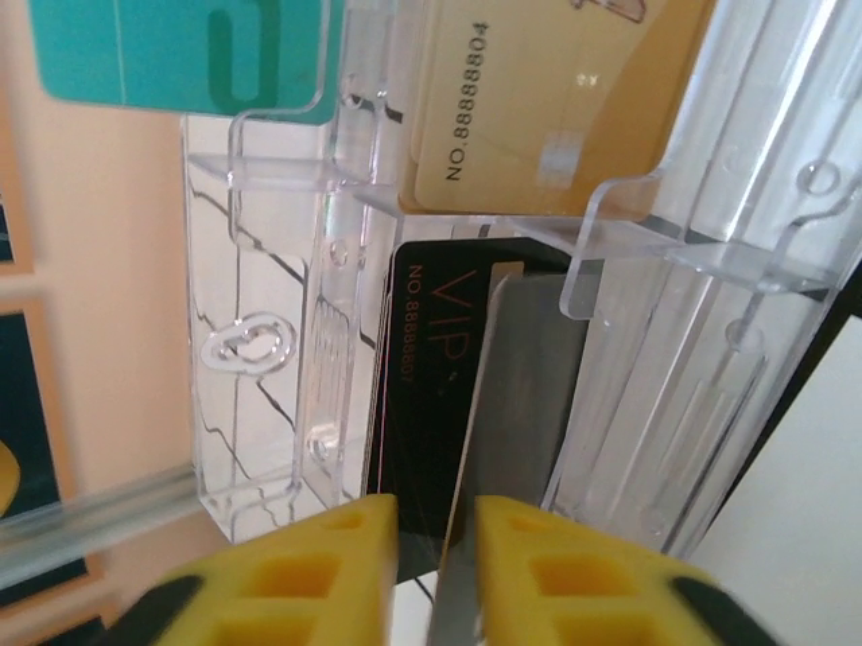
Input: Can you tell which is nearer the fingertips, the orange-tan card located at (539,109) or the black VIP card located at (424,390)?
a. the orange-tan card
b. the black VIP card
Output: b.
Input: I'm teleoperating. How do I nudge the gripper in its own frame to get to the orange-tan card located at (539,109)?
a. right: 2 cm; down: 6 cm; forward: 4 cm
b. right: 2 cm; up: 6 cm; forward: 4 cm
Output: b.
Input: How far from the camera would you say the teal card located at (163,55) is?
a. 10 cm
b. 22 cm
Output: a.
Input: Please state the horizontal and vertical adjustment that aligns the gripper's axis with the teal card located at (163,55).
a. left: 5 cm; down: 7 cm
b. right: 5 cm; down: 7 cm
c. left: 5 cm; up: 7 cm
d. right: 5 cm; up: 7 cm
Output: c.
